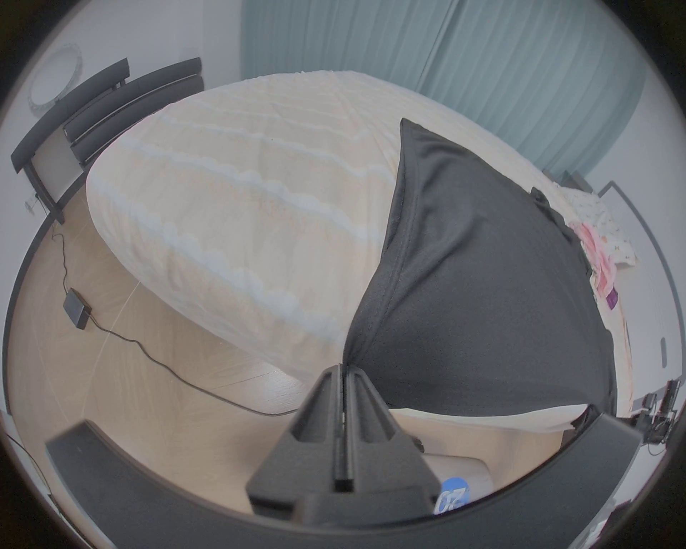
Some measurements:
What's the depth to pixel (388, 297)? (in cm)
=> Depth: 12.1cm.
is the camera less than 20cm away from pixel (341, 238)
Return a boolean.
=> True
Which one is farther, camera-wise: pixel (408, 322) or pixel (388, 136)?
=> Pixel (388, 136), I'd say.
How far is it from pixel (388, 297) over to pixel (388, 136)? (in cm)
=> Somewhere around 26.3cm.
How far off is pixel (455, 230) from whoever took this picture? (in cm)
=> Depth: 16.6cm.
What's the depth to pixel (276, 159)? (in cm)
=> It's roughly 16.1cm from the lens.
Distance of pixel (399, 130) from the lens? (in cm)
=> 27.0cm, roughly.
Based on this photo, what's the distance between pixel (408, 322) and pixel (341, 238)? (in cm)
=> roughly 7.6cm
